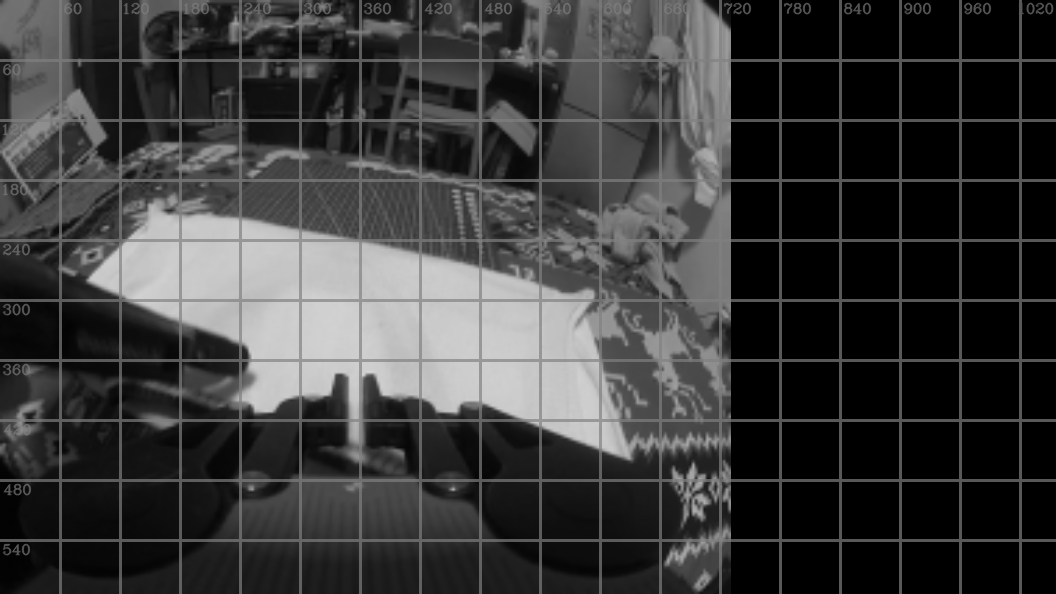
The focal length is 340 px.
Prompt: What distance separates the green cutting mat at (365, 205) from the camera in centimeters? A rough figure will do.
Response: 37 cm.

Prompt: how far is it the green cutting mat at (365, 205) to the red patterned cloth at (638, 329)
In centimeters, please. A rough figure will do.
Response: 33 cm.

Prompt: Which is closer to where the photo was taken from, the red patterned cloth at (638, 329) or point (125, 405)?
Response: Point (125, 405).

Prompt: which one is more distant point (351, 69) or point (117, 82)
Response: Point (117, 82).

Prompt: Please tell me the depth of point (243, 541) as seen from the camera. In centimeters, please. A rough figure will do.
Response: 4 cm.

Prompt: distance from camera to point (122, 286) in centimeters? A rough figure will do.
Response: 22 cm.

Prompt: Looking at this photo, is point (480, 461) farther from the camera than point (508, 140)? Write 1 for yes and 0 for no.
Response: 0

